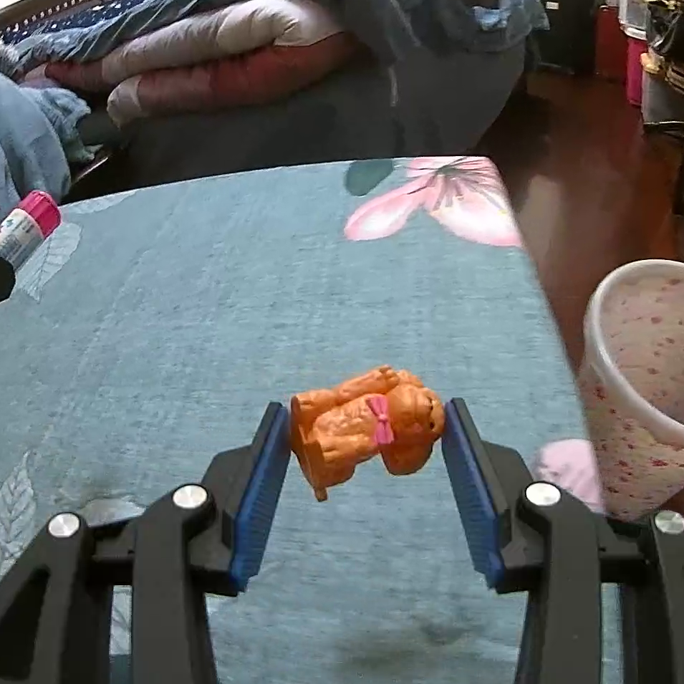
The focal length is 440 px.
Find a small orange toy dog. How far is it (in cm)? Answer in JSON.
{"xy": [367, 434], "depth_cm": 10.4}
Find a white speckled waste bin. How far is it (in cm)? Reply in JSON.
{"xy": [681, 391], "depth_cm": 44.4}
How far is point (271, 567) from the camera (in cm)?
16.2
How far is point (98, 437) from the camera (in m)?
0.217
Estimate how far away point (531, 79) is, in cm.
215.1
